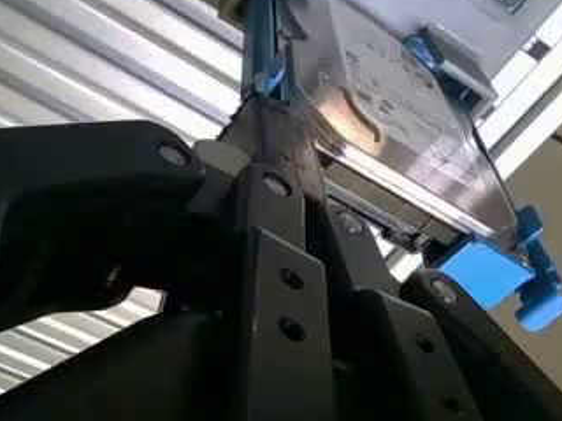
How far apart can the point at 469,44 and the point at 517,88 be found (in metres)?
0.044

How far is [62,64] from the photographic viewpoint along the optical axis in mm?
336

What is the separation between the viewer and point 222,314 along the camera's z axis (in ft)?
0.311

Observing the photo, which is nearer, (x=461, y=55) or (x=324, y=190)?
(x=324, y=190)

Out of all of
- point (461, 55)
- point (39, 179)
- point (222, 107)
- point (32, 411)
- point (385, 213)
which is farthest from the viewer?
point (222, 107)

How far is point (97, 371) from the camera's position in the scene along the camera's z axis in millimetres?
76

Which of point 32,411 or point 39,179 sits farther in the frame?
point 39,179

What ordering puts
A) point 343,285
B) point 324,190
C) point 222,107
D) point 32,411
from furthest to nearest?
point 222,107 > point 324,190 > point 343,285 > point 32,411

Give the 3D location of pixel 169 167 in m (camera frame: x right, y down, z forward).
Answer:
(-0.018, -0.007, 0.110)

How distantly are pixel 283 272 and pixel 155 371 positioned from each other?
24mm

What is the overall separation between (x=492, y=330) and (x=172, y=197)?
56 mm

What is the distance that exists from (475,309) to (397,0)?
0.745 ft

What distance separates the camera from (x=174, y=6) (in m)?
0.322

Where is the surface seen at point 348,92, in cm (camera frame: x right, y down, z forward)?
(2.2, -3.9, 22.8)

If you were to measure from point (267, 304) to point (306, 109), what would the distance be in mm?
122

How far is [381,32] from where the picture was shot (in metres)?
0.310

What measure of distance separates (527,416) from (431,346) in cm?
1.8

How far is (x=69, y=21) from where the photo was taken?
323mm

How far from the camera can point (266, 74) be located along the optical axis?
0.707ft

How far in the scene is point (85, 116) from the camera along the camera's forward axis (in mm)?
355

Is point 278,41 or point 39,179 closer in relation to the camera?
point 39,179

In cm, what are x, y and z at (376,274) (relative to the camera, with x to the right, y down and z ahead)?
(1.6, 1.0, 11.6)

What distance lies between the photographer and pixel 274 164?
134mm
